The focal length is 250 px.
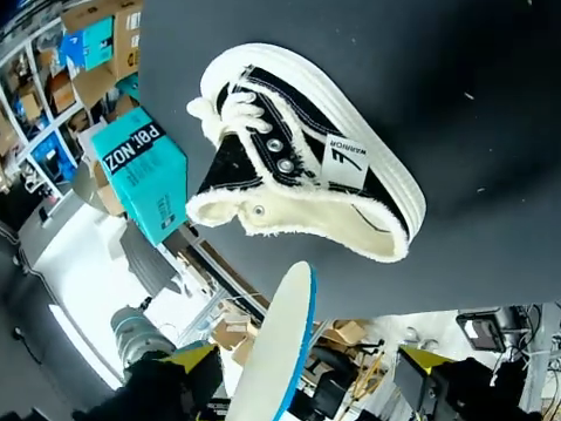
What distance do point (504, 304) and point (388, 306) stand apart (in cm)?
18.5

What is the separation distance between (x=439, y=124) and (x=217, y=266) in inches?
54.85

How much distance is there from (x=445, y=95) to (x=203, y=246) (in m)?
1.45

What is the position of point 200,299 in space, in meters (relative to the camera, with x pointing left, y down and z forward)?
(1.015, 1.067, 2.811)

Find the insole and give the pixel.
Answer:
(266, 391)

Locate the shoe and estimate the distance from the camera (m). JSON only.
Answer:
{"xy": [312, 155], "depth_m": 0.169}

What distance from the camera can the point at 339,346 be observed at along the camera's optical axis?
2219mm

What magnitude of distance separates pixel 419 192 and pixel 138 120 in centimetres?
57.2

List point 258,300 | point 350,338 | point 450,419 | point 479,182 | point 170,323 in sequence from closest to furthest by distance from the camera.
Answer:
point 450,419, point 479,182, point 258,300, point 350,338, point 170,323

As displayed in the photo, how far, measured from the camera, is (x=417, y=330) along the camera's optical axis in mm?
1632

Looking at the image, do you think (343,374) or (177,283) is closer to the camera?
(343,374)

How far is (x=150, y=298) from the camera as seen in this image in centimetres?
162.8

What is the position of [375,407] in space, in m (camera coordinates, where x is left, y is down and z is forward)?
(-0.676, 1.412, 1.266)

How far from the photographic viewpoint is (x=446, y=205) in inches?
6.97

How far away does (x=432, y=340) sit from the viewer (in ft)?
5.11

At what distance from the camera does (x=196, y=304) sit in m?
2.78

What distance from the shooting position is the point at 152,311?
2628 millimetres

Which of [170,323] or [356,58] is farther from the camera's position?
[170,323]

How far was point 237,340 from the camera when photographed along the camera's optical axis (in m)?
1.61
